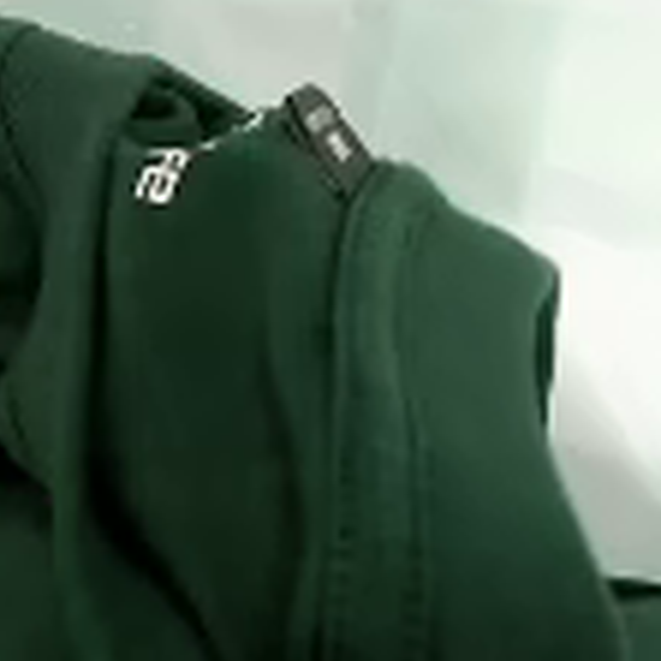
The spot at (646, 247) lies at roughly 274mm from the camera.
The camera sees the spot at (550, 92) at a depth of 279mm.
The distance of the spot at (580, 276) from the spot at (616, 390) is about 23mm.
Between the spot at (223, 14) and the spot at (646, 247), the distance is 98mm.
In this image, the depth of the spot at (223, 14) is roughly 292mm.
